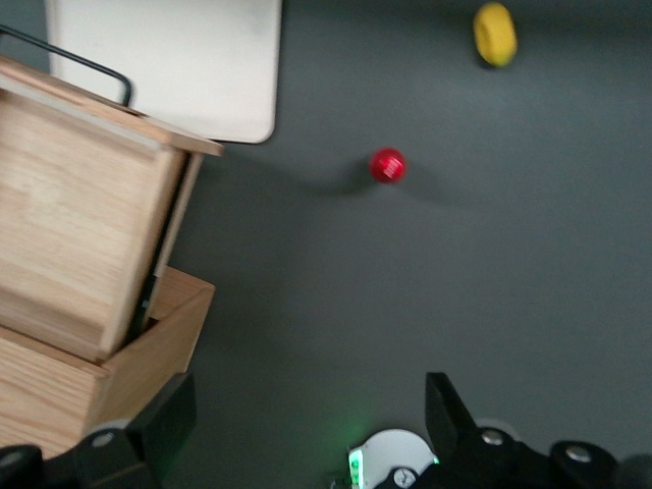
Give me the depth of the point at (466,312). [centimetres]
The point at (466,312) has a depth from the camera of 71.8 cm.
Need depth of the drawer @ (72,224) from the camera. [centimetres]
The depth of the drawer @ (72,224) is 45.1 cm.
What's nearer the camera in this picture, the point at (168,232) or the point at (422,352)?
Between the point at (422,352) and the point at (168,232), the nearer to the camera turns out to be the point at (168,232).
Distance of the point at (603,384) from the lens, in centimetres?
The point at (603,384) appears at a camera distance of 73.4 cm.
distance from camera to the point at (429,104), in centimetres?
The camera is separated from the point at (429,104) by 64.7 cm.
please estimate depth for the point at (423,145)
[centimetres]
The distance between the camera and the point at (423,145) comes out to 66.1 cm.
